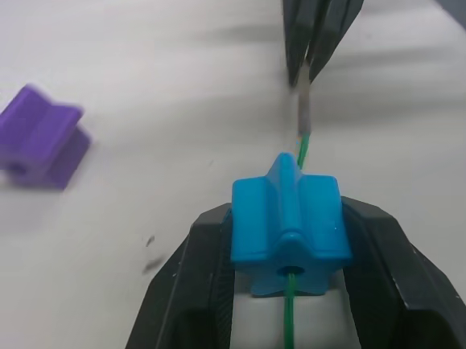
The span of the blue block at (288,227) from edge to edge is 2.9cm.
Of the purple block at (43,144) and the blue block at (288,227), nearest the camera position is the blue block.
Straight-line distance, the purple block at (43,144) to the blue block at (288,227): 10.6cm.
